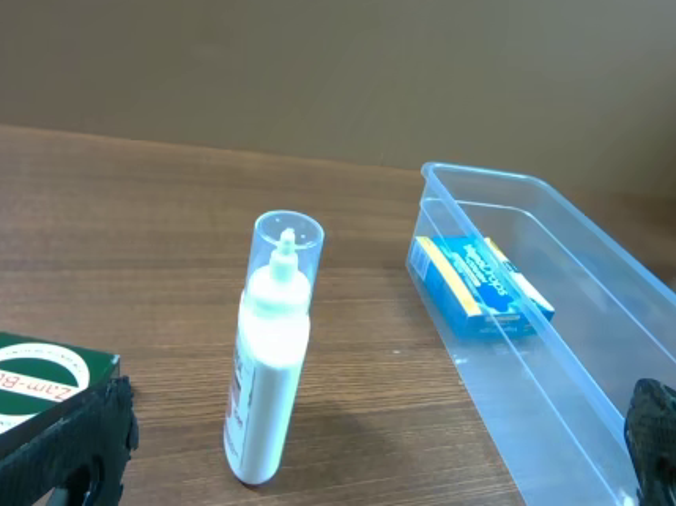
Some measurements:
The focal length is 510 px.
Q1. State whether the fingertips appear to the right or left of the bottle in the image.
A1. right

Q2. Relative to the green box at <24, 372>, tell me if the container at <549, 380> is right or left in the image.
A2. right

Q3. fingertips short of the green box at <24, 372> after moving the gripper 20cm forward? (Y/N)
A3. N

